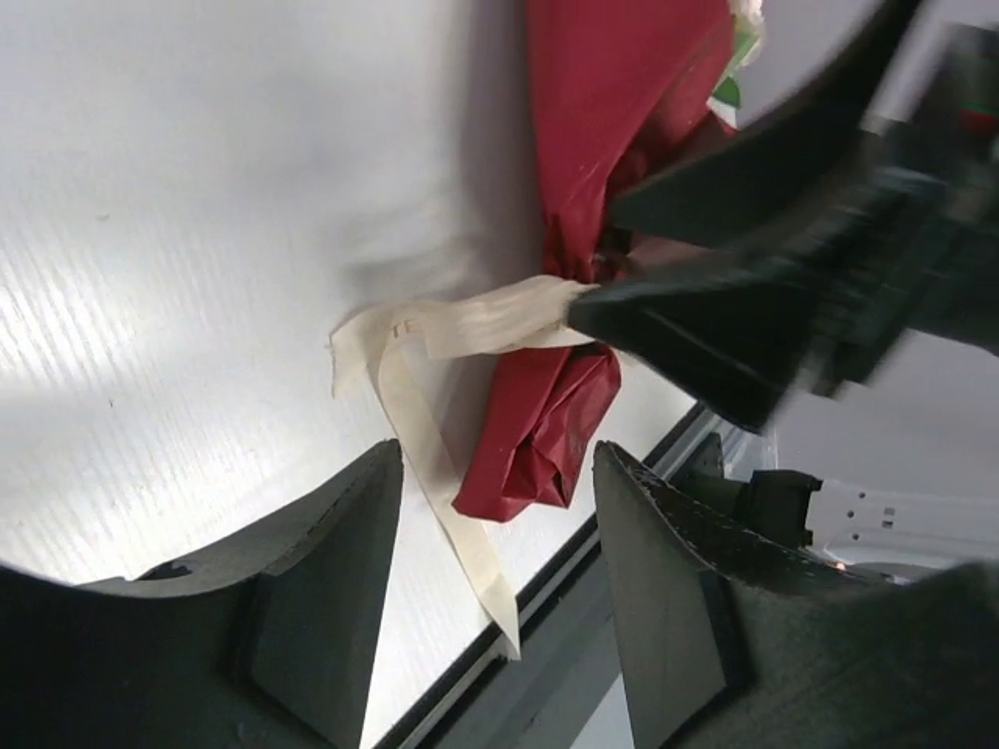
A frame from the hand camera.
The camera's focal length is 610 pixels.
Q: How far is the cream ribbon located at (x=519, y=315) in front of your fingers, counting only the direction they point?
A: Estimated 149 mm.
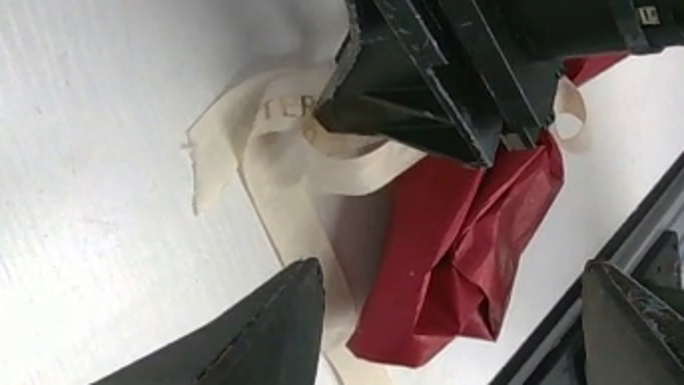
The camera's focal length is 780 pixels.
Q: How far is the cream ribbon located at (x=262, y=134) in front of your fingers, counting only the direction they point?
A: Estimated 136 mm.
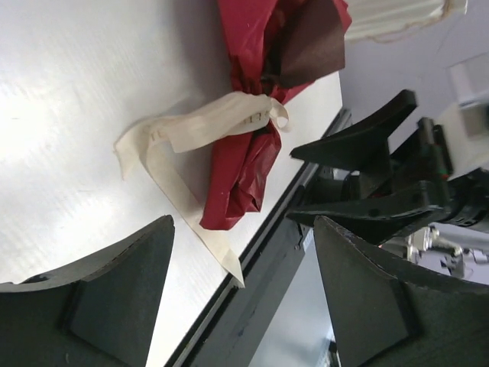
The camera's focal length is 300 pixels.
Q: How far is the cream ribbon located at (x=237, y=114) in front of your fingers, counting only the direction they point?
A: Estimated 152 mm.
